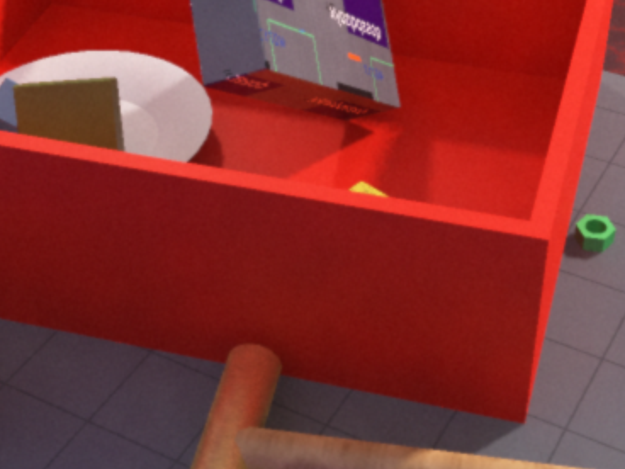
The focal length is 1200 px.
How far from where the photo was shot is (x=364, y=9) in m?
0.717

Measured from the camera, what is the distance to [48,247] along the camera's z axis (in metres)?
0.591

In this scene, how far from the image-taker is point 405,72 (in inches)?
31.28

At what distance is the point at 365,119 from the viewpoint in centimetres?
75.6

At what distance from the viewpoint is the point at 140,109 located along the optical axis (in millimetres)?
759

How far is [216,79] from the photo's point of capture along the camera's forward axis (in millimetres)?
601

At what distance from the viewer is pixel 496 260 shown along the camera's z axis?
0.510 metres

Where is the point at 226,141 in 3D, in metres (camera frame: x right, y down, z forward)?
(-0.052, -0.057, 0.744)

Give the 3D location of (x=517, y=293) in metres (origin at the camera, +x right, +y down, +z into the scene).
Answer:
(0.089, 0.026, 0.519)

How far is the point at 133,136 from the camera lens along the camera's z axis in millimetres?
738

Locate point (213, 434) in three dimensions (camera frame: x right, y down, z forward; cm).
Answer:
(-4.5, 9.0, 54.5)

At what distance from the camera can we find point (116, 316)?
24.08 inches

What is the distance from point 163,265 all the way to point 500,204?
21.5cm
